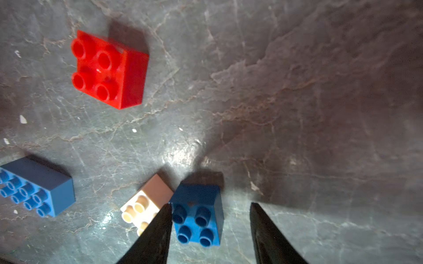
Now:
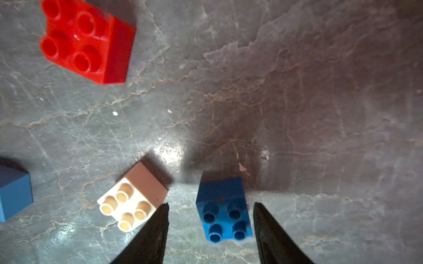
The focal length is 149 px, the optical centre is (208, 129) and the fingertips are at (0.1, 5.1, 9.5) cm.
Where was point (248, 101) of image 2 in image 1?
[258, 120]
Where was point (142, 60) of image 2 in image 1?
[155, 83]
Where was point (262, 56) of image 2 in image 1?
[272, 74]
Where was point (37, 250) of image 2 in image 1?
[80, 241]
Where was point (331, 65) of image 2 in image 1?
[356, 80]
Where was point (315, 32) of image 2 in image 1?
[334, 44]
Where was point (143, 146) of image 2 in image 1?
[159, 160]
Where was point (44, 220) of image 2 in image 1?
[83, 216]
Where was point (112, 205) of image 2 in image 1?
[131, 214]
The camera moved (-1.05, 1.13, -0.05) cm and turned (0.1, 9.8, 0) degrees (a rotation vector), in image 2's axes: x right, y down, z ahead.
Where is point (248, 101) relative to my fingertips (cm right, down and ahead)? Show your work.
In image 1: (258, 120)
Lens distortion: small, but non-square pixels can throw off triangulation
Depth by eye ≈ 9.3 cm
Right of the camera = (x - centre x) · depth / focal length = (248 - 208) · 9.3 / 149 = 2.5 cm
Down from the camera = (y - centre y) · depth / focal length = (101 - 129) · 9.3 / 149 = -1.7 cm
Offset = (right, down, depth) - fingertips = (2.5, -1.7, 9.3) - (0.1, 5.1, 9.5) = (2.4, -6.8, -0.2) cm
Would closing now pinch that exact spot? no
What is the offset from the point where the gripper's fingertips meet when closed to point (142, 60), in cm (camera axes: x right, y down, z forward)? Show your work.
In image 1: (155, 83)
Lens distortion: small, but non-square pixels can throw off triangulation
Depth by eye ≈ 9.1 cm
Right of the camera ≈ -4.1 cm
Down from the camera ≈ -3.9 cm
Offset = (right, down, depth) - fingertips = (-4.1, -3.9, 9.1) - (0.1, 5.1, 9.5) = (-4.2, -9.0, -0.4) cm
Would closing now pinch that exact spot? no
